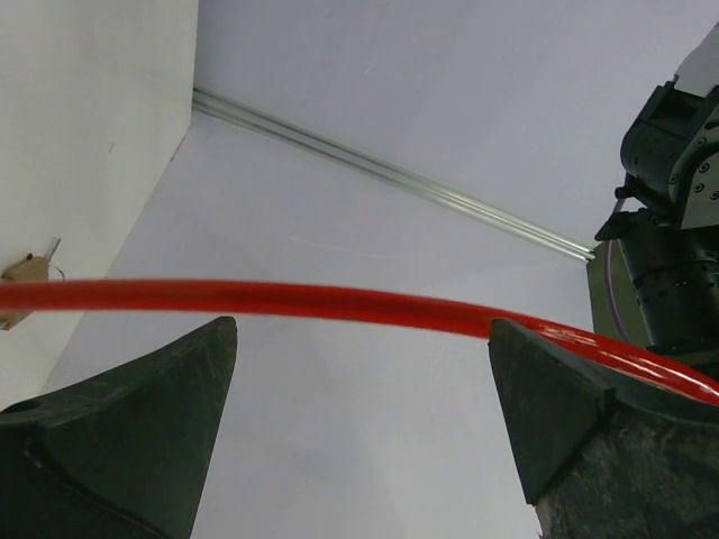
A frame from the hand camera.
Q: Camera-wise, point (97, 500) or point (489, 259), which is closer?
A: Point (97, 500) is nearer the lens.
Q: How much distance lies between point (489, 259) and point (517, 434), point to point?
A: Just about 83.4 centimeters.
Q: Tell me how far into the scene point (174, 467) sits, measured from the camera.
A: Somewhere near 10.3 centimeters.
Q: 140 centimeters — is point (516, 89) closer than that to the camera? Answer yes or no.
A: yes
